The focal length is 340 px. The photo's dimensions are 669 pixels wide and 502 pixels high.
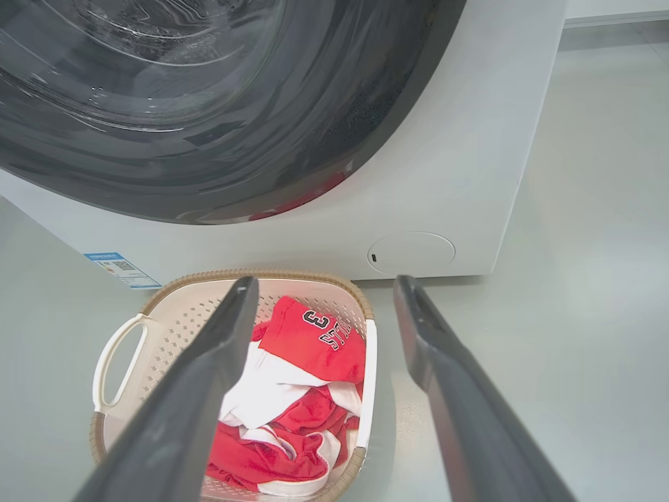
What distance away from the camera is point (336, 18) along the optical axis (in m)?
0.234

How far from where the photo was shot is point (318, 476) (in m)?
0.309

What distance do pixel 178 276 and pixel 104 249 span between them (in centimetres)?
10.1

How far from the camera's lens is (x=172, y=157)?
1.068ft

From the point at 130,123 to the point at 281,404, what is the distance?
31.2cm

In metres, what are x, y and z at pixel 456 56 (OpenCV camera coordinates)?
(0.089, -0.141, 0.258)

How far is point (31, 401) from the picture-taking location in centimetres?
53.4

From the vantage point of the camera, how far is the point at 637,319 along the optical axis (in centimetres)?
41.5

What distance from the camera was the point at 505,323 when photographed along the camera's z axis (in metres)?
0.450

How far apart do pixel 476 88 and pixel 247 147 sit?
193mm

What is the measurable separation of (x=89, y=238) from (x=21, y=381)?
343 mm

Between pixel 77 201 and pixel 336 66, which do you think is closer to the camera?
pixel 336 66

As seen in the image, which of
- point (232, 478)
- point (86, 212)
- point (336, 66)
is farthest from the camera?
point (86, 212)

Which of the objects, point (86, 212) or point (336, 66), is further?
point (86, 212)

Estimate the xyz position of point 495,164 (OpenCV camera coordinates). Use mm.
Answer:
(151, -81, 328)

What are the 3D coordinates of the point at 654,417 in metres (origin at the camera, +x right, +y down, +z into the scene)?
(0.350, 0.181, 0.346)

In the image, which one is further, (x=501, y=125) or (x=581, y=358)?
(x=581, y=358)

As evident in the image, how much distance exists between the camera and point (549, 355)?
413mm

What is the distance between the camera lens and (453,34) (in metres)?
0.226

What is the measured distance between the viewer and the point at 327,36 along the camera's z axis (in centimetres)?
24.4

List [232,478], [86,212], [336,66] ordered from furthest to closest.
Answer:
[86,212]
[232,478]
[336,66]

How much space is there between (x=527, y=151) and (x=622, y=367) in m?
0.289

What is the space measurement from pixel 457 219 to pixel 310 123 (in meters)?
0.200
